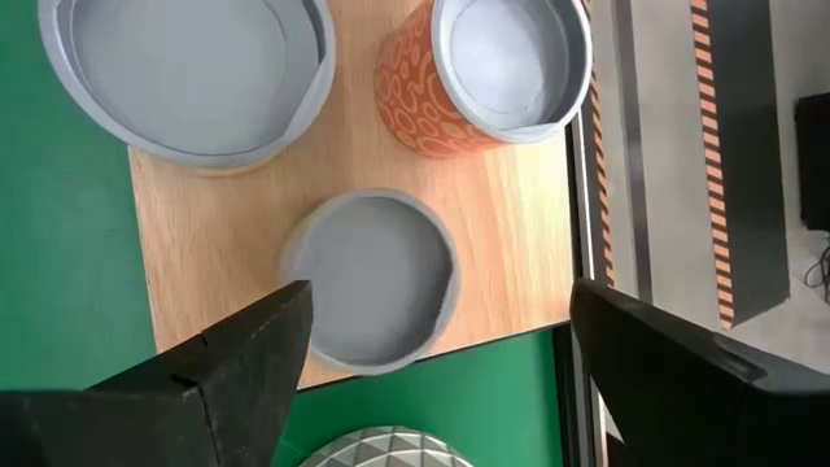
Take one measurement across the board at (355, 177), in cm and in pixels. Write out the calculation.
Physical size ~ 19.1 cm
Opposite edges: (131, 177), (566, 177)
Apparent size = 566 - 131 = 435 px
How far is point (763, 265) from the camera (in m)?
1.856
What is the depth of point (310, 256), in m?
0.143
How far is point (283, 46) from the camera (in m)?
0.112
